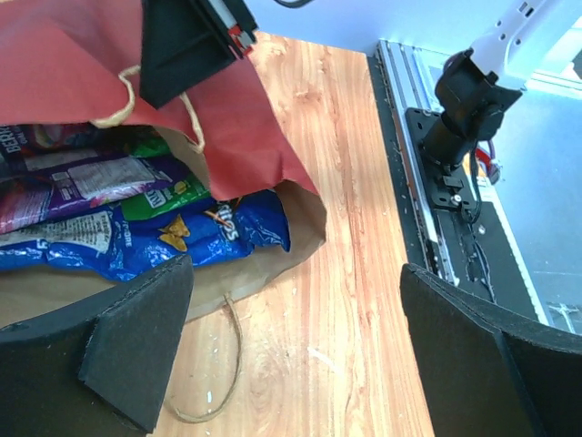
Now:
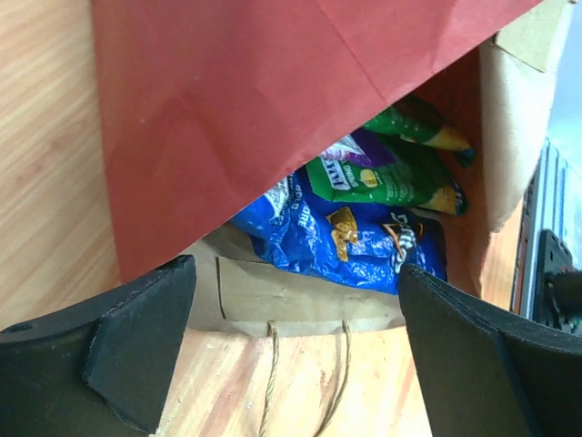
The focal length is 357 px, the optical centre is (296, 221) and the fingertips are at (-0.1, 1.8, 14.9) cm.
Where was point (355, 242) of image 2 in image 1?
[187, 234]
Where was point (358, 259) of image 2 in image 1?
[196, 245]
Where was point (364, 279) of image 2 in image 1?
[207, 255]
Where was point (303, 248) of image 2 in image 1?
[140, 259]
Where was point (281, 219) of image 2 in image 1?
[114, 250]
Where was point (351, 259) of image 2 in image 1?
[190, 247]
